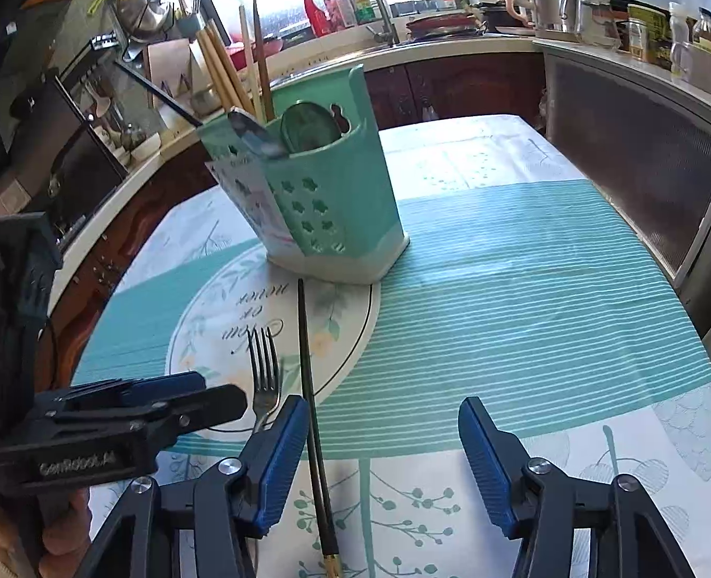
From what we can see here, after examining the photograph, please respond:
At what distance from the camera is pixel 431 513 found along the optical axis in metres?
0.09

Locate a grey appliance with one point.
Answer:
(644, 176)

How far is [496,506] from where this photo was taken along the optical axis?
6.5 centimetres

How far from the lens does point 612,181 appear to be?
55.2 cm

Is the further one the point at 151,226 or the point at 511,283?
the point at 151,226

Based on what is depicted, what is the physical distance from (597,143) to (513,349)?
78.0 centimetres

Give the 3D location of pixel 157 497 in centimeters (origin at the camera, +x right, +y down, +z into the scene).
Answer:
(-5.5, 5.3, 6.0)

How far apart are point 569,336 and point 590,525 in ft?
0.28

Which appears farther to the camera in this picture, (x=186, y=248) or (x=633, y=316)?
(x=186, y=248)

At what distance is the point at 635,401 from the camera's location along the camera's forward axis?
0.09 m

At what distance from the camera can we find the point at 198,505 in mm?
57

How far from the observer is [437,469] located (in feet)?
0.33

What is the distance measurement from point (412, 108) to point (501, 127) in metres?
0.58

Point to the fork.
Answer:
(266, 369)

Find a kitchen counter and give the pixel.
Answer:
(420, 46)

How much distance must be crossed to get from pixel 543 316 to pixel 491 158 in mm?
179

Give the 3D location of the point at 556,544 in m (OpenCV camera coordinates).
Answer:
(0.042, 0.053, 0.041)

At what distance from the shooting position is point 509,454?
75 mm

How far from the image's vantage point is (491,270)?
0.519 feet

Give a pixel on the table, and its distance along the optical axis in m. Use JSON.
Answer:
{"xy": [524, 281], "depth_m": 0.147}

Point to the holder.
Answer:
(332, 197)
